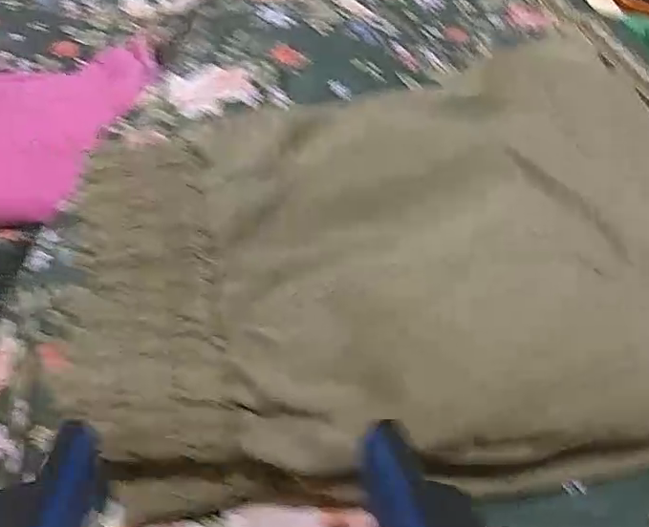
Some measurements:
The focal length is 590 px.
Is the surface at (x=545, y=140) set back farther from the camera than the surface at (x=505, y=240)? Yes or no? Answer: Yes
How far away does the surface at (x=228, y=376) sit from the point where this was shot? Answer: About 7.1 inches
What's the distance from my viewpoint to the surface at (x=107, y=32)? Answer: About 20.9 inches
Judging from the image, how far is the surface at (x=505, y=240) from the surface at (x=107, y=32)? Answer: About 18.6 inches
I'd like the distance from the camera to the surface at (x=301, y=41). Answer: About 14.7 inches
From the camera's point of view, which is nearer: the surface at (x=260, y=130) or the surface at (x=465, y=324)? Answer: The surface at (x=465, y=324)
